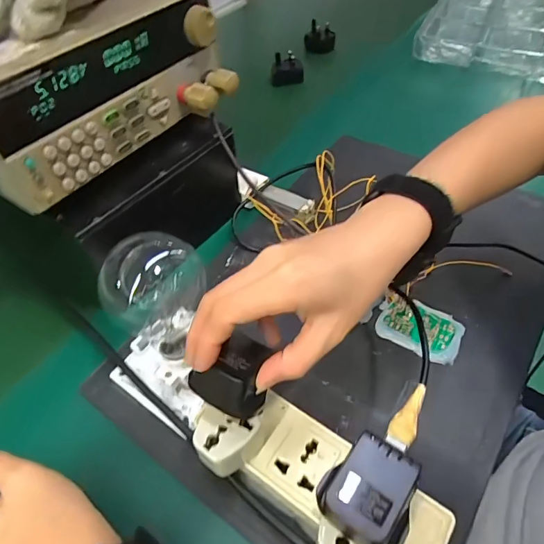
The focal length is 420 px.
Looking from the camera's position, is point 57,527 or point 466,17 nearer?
point 57,527

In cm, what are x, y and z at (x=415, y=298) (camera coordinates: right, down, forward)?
(13.0, 2.4, 37.8)

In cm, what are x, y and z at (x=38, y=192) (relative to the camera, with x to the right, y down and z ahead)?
(-16.3, -5.5, 29.1)

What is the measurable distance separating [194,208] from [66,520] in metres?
0.40

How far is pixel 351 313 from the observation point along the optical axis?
0.23 meters

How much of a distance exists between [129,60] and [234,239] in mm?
188

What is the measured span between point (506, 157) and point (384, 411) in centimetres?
20.5

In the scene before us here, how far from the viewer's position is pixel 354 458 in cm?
21.8

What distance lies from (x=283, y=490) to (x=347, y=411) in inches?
3.28

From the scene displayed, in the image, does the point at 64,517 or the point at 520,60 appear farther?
the point at 520,60

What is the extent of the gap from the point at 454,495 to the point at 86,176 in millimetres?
346

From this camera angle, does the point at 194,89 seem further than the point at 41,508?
Yes

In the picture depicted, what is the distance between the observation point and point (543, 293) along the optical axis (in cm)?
39.2

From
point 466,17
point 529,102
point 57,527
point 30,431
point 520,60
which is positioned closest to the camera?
point 57,527

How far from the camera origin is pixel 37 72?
26.1 centimetres

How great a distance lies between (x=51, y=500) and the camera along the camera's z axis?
0.806ft

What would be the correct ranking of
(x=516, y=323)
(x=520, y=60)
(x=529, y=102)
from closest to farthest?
(x=529, y=102)
(x=516, y=323)
(x=520, y=60)

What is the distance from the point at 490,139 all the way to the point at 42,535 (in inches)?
14.58

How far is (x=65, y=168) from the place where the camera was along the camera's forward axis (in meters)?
0.30

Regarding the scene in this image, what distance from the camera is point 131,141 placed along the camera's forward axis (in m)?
0.34

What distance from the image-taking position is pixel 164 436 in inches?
12.57

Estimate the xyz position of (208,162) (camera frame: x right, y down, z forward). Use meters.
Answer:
(-0.072, -0.125, 0.477)

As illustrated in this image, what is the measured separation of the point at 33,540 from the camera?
0.23 meters
